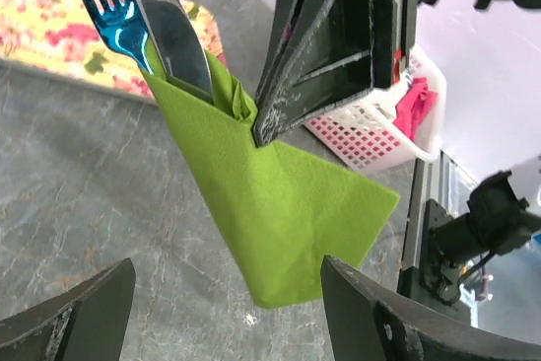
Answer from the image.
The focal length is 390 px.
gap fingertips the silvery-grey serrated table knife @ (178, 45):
0.12 meters
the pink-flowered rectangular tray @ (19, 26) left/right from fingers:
0.21 meters to the left
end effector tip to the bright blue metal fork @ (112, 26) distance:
0.13 meters
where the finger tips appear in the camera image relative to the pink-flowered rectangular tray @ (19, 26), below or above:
below
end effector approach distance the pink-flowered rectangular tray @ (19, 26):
0.31 meters
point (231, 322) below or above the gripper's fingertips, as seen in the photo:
below
